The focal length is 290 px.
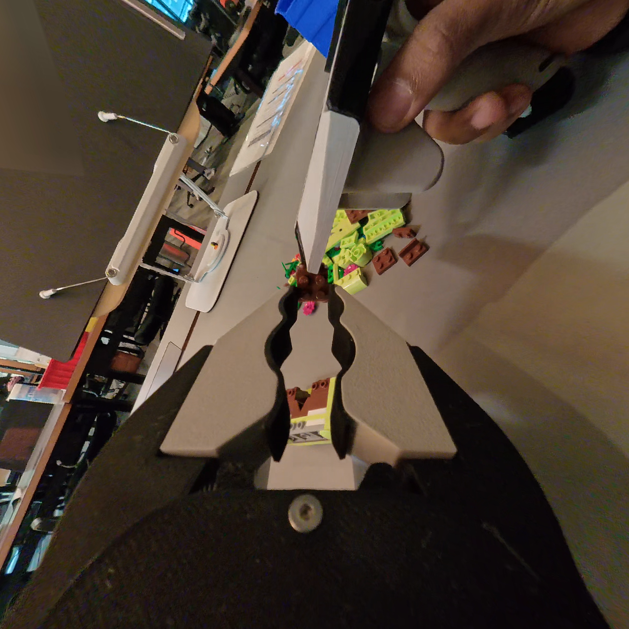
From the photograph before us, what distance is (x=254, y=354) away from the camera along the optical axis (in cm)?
9.0

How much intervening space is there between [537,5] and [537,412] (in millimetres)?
159

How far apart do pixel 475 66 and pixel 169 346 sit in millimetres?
586

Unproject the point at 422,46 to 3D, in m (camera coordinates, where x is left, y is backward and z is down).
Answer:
(-0.040, -0.109, -0.100)

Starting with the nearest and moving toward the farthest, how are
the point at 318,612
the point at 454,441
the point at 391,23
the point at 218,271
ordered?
the point at 318,612
the point at 454,441
the point at 391,23
the point at 218,271

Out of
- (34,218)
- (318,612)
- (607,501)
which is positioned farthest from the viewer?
(34,218)

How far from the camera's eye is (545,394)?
0.126 meters

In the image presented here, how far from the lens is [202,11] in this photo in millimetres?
1842

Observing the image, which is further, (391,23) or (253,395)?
(391,23)

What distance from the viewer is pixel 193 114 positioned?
38.9cm

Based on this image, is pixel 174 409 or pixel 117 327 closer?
pixel 174 409

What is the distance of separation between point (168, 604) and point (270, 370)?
5.1 cm

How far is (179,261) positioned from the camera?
148.39 inches

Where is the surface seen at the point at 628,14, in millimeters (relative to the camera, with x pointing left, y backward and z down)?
(-133, -126, -128)

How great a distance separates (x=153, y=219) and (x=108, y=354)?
1.647 m

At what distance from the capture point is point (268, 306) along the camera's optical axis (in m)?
0.115

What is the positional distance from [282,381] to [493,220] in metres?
0.162

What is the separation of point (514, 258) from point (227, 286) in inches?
15.00

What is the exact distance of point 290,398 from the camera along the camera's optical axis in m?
0.202

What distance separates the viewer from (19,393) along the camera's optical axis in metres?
1.507

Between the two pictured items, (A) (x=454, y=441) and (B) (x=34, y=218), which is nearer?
(A) (x=454, y=441)

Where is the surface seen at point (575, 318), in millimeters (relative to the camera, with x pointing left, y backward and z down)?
(-114, -128, 2)

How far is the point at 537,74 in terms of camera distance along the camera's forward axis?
5.51 inches
